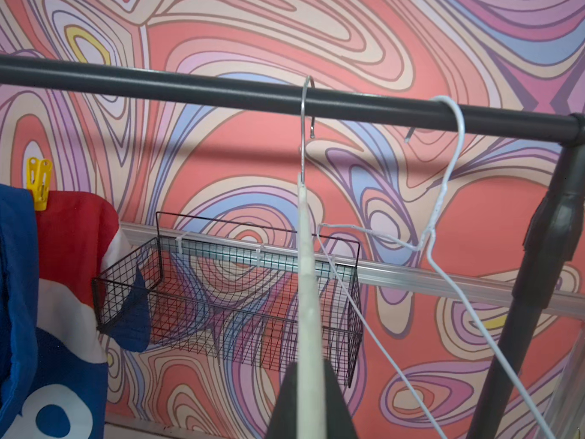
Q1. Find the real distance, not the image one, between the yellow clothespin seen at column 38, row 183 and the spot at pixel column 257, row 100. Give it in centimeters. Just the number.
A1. 30.9

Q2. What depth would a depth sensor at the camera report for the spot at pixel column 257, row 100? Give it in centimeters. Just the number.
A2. 20.2

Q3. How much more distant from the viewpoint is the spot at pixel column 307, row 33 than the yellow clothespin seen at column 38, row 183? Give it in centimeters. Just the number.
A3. 10.7

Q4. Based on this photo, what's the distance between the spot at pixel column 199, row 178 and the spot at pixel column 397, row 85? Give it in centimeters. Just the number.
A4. 38.1

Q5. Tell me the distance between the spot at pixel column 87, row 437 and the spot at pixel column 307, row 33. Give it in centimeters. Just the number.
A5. 63.9

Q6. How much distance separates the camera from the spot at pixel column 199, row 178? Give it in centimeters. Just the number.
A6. 55.2

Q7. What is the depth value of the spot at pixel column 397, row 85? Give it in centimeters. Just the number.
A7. 44.9

